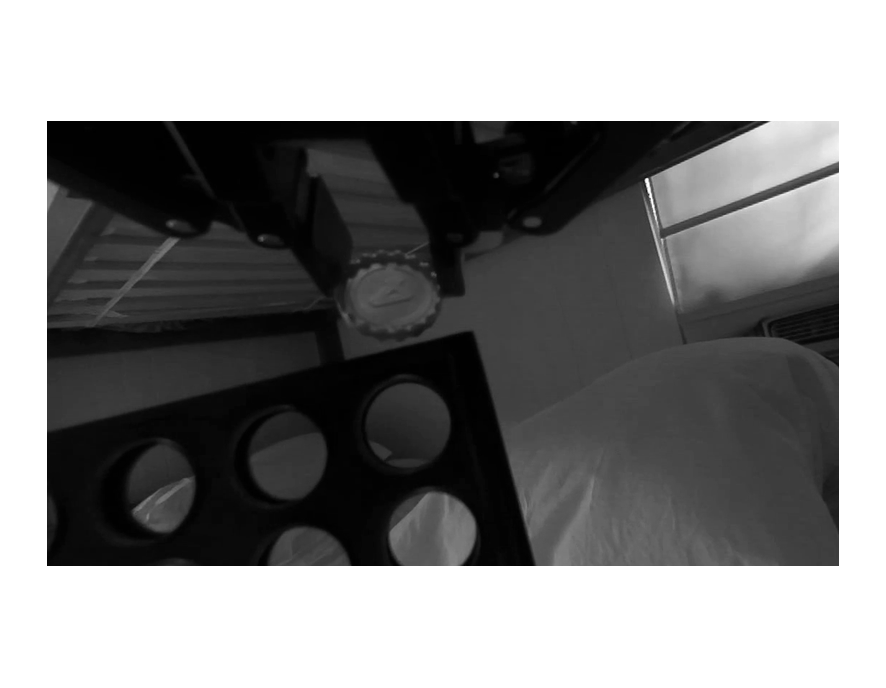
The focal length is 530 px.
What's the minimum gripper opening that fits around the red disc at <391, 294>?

3.2 cm

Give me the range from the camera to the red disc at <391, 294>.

15.8 cm

